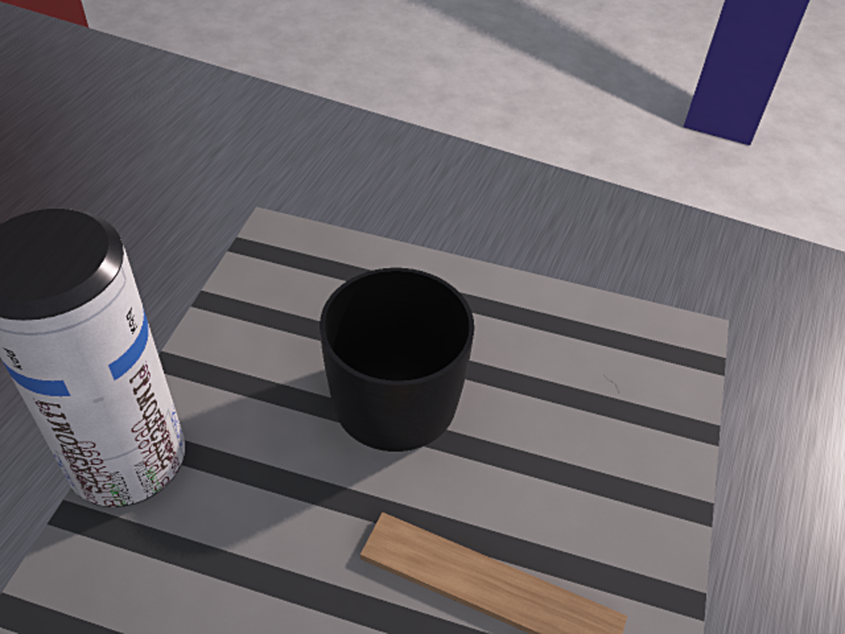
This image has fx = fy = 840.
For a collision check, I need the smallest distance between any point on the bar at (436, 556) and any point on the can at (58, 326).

About 0.093 meters.

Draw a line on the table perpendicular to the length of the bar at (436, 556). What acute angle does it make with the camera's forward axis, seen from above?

About 24 deg.

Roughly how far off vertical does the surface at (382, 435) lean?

About 5 deg.

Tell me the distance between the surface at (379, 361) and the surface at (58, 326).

About 0.176 meters.

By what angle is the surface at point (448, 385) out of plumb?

About 2 deg.

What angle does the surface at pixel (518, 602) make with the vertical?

About 90 deg.

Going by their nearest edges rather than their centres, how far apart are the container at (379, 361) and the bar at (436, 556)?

About 0.033 meters.

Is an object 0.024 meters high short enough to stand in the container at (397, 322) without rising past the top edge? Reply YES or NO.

YES.

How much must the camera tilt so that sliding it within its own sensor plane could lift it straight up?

About 49 deg.

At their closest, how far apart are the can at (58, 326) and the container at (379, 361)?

About 0.068 meters.

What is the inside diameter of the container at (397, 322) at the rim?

About 0.064 meters.

